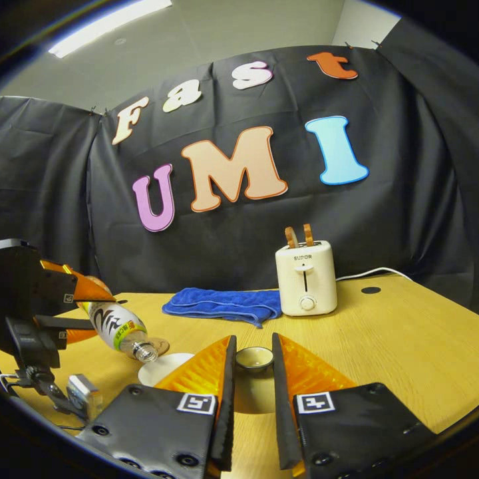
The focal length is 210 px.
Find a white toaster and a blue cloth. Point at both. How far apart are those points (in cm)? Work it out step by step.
White toaster: pixel (303, 261), depth ≈ 42.0 cm
Blue cloth: pixel (252, 307), depth ≈ 47.7 cm
Gap in the image plane ≈ 16.2 cm
Depth gap = 47.7 - 42.0 = 5.7 cm
Distance = √(gap in the image plane² + depth gap²) = √(16.2² + 5.7²) = 17.2 cm
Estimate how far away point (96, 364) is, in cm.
24.2
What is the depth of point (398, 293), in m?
0.439
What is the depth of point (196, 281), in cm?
85.5
